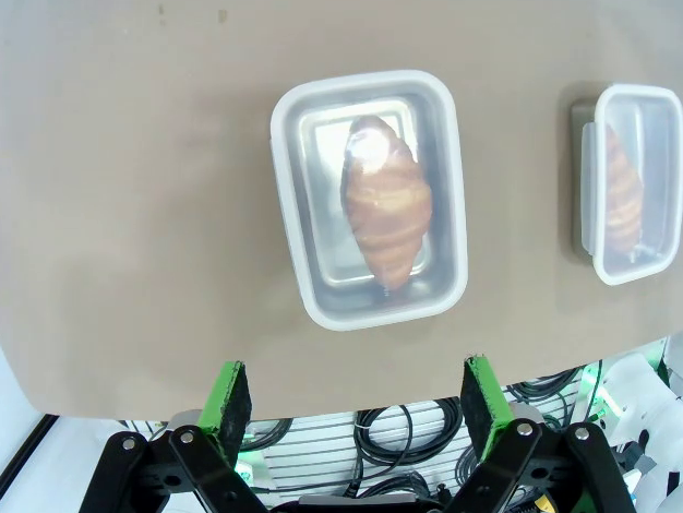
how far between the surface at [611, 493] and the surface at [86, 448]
Around 149.6 centimetres
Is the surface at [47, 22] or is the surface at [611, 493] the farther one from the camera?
The surface at [47, 22]
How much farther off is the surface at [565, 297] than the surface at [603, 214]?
Around 9.5 centimetres
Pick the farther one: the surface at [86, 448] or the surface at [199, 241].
The surface at [86, 448]
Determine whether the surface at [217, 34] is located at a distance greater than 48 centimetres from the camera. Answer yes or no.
No
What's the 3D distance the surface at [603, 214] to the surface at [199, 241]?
Around 36.7 centimetres
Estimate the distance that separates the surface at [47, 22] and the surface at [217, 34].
Around 19.1 centimetres
